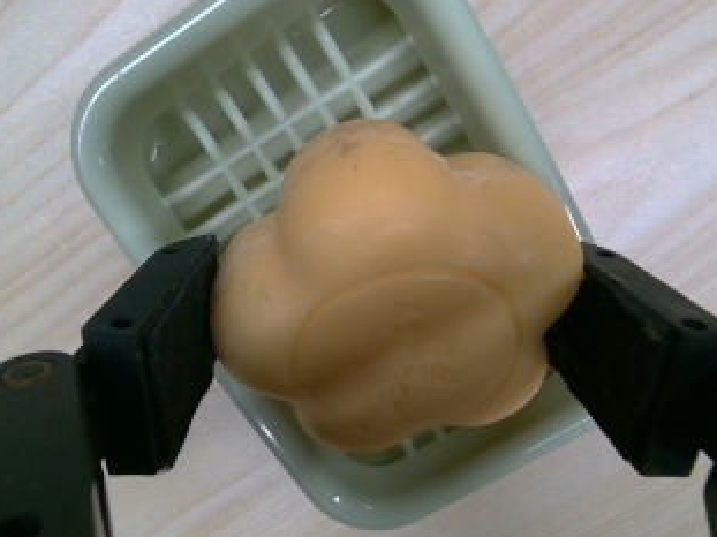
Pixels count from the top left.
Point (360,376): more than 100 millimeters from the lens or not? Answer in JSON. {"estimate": false}
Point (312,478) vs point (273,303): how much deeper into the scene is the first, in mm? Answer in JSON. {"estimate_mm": 39}
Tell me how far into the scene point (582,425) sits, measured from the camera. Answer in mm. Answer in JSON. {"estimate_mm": 114}
